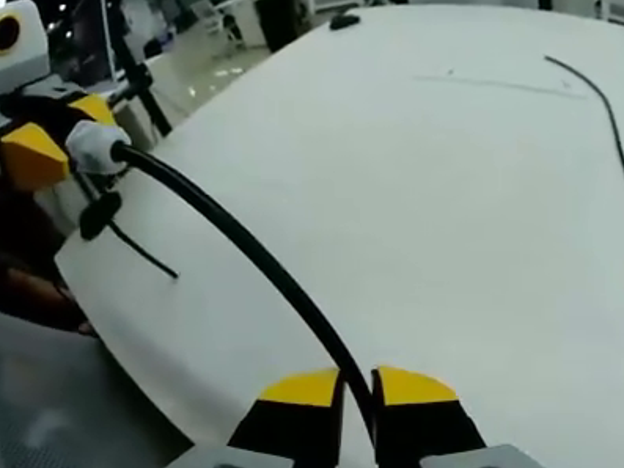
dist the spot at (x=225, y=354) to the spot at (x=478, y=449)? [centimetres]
24.6
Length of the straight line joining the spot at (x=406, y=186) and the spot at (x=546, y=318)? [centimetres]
19.3
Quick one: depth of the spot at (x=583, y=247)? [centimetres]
21.6
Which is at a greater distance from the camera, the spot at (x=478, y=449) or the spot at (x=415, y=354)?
spot at (x=415, y=354)
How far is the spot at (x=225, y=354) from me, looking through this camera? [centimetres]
26.7
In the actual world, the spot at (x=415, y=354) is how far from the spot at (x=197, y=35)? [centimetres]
590.4
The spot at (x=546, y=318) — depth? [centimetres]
19.7
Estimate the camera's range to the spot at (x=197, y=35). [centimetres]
462.0
